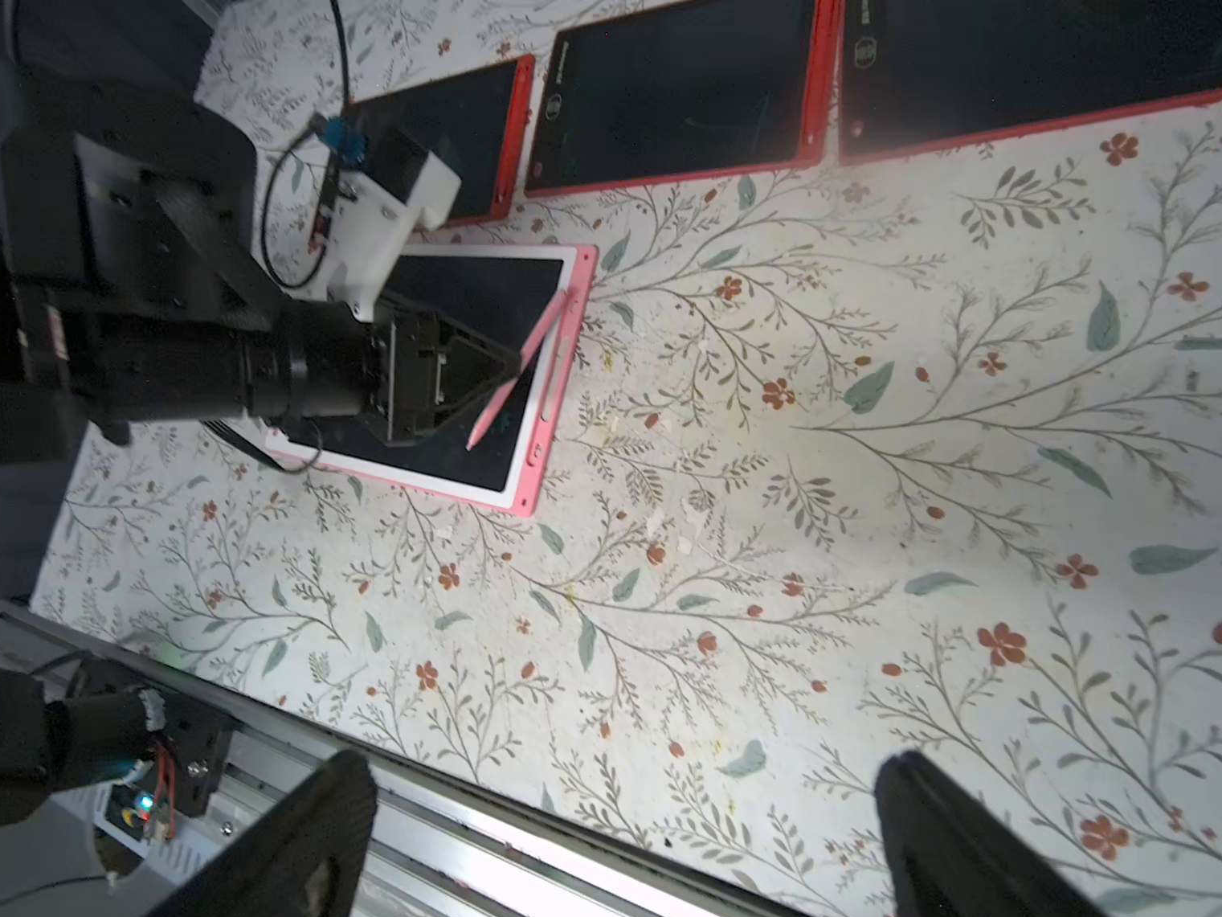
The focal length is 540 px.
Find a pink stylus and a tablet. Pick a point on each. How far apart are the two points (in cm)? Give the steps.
Pink stylus: at (557, 299), depth ≈ 38.2 cm
Tablet: at (686, 88), depth ≈ 38.0 cm
Gap across the image ≈ 16.5 cm
Depth gap = 38.2 - 38.0 = 0.2 cm
Straight-line distance = √(gap across the image² + depth gap²) = √(16.5² + 0.2²) = 16.5 cm
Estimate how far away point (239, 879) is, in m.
0.065
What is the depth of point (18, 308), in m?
0.186
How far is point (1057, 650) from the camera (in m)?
0.249
